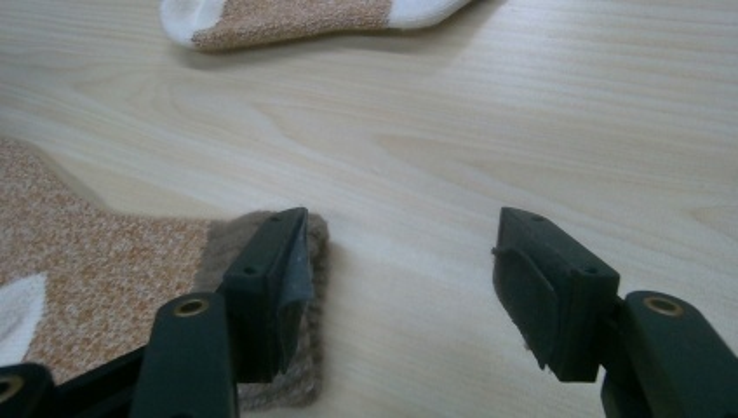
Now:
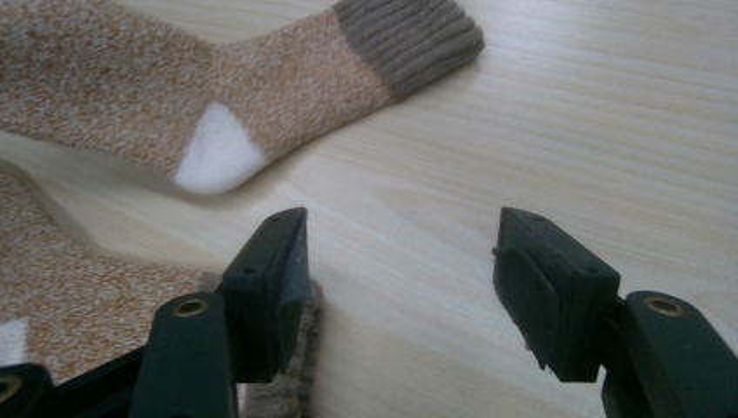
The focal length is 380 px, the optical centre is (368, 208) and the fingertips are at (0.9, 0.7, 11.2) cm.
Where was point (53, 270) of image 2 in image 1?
[69, 229]
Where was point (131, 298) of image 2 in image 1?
[143, 248]
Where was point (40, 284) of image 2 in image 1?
[58, 242]
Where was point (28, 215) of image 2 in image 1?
[44, 182]
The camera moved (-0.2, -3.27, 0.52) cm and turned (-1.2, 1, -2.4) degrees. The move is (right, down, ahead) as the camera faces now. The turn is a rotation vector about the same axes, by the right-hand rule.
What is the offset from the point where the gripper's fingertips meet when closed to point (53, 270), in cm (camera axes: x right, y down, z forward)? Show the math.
Match in image 1: (69, 229)
Lens distortion: small
Corrected for the turn = (69, 229) rotated by (1.2, -1, 2.4) degrees = (58, 208)
Shift in y = 208 - 270 = -62 px
Pixels from centre = 208 - 208 = 0 px
Depth = (focal length * move down - pixels from centre * move ahead) / shift = (380 * (-3.27) - 0 * 0.52) / (-62) = (-1242.6 - 0) / (-62) = -1242.6 / (-62) = 20.0 cm
Right of the camera ≈ -16.8 cm
Down from the camera ≈ 3.3 cm
From the fingertips = (right, down, depth) - fingertips = (-16.8, 3.3, 20.0) - (0.9, 0.7, 11.2) = (-17.7, 2.6, 8.8) cm
Between the fingers? no
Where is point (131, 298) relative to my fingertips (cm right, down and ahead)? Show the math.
Match in image 1: (143, 248)
Lens distortion: small
Corrected for the turn = (143, 248) rotated by (1.2, -1, 2.4) degrees = (133, 231)
Shift in y = 231 - 298 = -67 px
Pixels from centre = 231 - 208 = 23 px
Depth = (focal length * move down - pixels from centre * move ahead) / shift = (380 * (-3.27) - 23 * 0.52) / (-67) = (-1242.6 - 11.96) / (-67) = -1254.56 / (-67) = 18.7 cm
Right of the camera ≈ -11.8 cm
Down from the camera ≈ 4.5 cm
From the fingertips = (right, down, depth) - fingertips = (-11.8, 4.5, 18.7) - (0.9, 0.7, 11.2) = (-12.7, 3.8, 7.5) cm
Between the fingers? no
